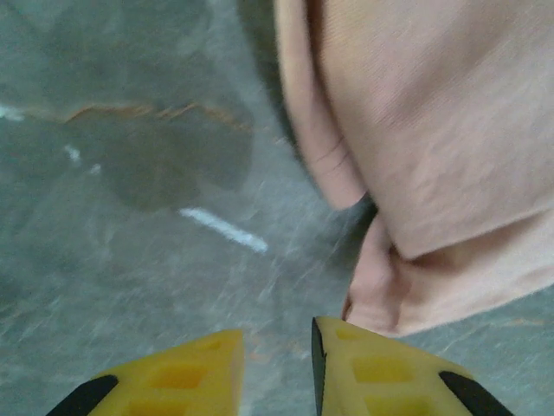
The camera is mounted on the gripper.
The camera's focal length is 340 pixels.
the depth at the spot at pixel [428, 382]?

~6.0 cm

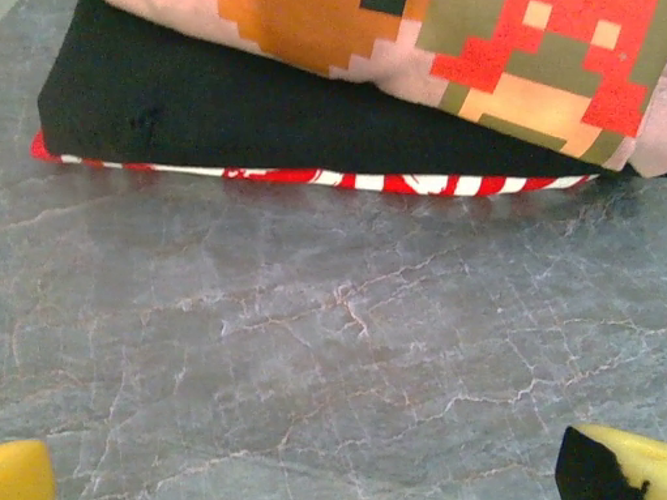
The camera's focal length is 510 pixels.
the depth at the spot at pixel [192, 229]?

~20.3 cm

